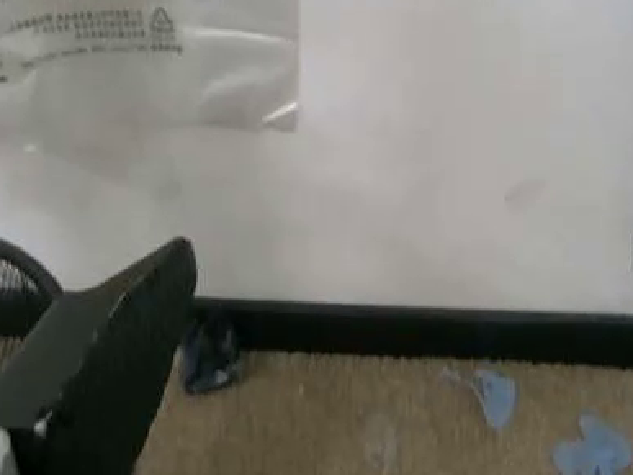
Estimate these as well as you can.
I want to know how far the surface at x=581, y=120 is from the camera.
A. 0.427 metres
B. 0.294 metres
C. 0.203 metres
A. 0.427 metres
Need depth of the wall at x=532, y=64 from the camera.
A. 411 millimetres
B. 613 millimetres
A. 411 millimetres
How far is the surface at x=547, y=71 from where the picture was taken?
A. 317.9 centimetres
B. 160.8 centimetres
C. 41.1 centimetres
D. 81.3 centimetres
C. 41.1 centimetres
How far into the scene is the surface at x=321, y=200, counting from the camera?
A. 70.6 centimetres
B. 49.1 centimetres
B. 49.1 centimetres
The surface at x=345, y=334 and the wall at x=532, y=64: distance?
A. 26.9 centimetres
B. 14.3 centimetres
A. 26.9 centimetres
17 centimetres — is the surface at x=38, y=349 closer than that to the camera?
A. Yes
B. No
A. Yes
